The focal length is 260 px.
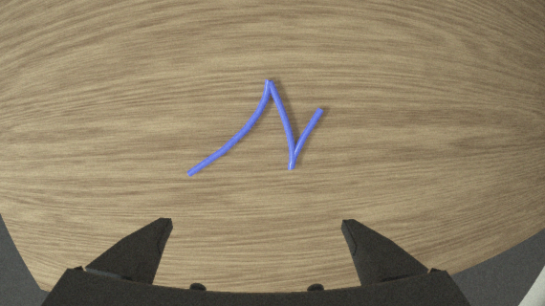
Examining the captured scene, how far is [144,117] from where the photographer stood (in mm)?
202

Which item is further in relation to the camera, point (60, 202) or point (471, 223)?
point (471, 223)

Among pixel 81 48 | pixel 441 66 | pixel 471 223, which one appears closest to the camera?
pixel 81 48

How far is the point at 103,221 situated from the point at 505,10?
540mm

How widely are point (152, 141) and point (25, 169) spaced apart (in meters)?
0.187

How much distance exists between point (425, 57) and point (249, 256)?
0.272 metres

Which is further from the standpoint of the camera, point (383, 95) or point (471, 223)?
point (471, 223)

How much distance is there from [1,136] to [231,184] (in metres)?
0.296

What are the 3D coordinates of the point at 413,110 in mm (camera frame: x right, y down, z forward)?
(138, -41, 224)

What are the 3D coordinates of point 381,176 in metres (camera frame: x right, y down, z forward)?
(0.109, 0.024, 0.244)

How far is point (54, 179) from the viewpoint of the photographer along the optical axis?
0.693ft

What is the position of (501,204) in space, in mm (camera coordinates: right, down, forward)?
(365, 83, 290)

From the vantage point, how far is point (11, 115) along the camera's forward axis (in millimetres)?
180

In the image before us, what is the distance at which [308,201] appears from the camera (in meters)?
0.244

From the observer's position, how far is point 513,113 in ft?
0.785

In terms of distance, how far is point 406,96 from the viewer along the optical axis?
0.218 m

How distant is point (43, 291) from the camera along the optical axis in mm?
1314

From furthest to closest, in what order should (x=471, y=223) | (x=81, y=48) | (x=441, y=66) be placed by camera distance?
(x=471, y=223)
(x=441, y=66)
(x=81, y=48)

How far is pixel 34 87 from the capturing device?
177 mm

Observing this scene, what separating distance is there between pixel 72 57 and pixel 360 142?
28.2 centimetres

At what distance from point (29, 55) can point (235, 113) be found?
0.757 feet

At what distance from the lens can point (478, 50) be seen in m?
0.208
